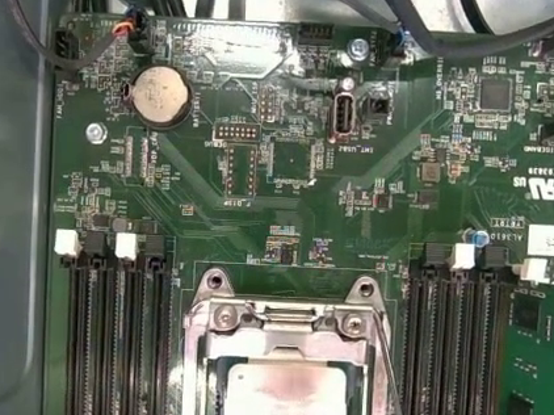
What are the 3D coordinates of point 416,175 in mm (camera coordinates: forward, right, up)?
(195, 51, 12)

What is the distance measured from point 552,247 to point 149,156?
0.153 metres

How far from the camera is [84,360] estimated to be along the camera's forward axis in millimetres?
186

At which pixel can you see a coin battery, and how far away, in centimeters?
[160,93], 18.7 centimeters

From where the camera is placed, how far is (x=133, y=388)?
187mm

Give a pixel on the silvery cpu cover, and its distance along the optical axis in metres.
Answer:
(288,319), 0.185 metres

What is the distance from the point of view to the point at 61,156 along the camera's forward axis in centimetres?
19.1

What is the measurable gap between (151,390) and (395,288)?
0.321 ft

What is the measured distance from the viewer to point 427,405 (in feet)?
0.621

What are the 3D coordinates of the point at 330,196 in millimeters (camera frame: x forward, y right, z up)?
(193, 19, 4)

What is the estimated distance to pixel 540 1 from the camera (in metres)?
0.212

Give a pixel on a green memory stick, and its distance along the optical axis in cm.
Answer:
[529,406], 17.0 cm

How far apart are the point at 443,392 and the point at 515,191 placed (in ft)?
0.260

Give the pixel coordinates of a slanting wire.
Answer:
(391, 381)

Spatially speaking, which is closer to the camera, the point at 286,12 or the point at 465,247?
the point at 465,247

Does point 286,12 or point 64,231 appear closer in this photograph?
point 64,231

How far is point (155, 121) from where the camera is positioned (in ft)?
0.611

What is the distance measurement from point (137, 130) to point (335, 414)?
0.411 feet

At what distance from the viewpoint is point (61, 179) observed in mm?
191

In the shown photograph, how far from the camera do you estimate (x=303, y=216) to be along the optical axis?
193 mm
